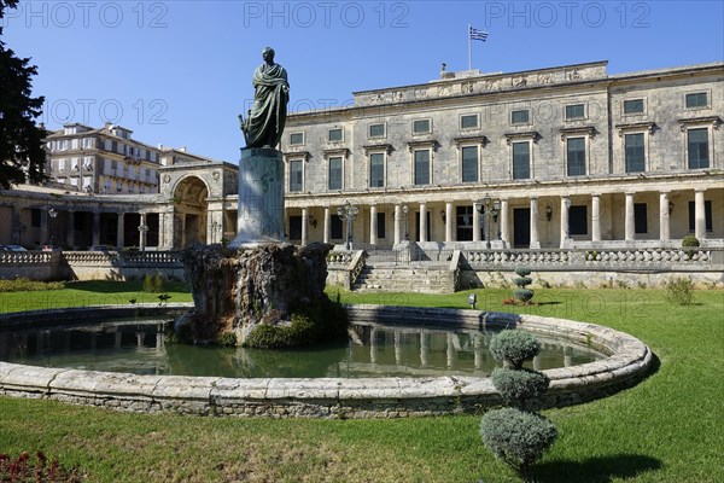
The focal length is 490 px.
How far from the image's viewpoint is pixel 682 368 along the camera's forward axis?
25.3 feet

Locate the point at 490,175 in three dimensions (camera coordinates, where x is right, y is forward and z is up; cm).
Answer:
(1059, 4053, 542)

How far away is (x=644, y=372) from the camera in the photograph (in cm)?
745

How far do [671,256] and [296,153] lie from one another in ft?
108

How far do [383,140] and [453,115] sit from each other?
6.44 meters

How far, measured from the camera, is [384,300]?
64.4 feet

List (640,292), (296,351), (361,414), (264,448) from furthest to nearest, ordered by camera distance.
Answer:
(640,292) > (296,351) > (361,414) > (264,448)

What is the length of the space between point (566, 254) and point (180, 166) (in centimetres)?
3846

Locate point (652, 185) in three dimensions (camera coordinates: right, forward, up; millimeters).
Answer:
(19227, 32594, 3717)

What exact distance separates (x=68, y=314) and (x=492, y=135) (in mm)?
34785

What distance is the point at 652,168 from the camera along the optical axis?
36.0 metres

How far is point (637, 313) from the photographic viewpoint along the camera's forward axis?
1415 cm

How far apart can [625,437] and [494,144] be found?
37.9 m

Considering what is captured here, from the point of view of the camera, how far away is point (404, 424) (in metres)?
5.37

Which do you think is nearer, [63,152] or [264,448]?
[264,448]

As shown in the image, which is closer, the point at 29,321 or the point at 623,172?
the point at 29,321

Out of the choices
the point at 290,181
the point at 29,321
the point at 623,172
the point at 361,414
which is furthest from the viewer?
the point at 290,181

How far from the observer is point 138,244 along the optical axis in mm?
57938

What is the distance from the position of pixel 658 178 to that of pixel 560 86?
1062 centimetres

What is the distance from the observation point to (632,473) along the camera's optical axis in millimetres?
4254

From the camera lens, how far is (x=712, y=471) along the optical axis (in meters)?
4.28

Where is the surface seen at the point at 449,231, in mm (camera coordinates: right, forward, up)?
(6896, 38781, 809)

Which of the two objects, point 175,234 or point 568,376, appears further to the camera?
point 175,234
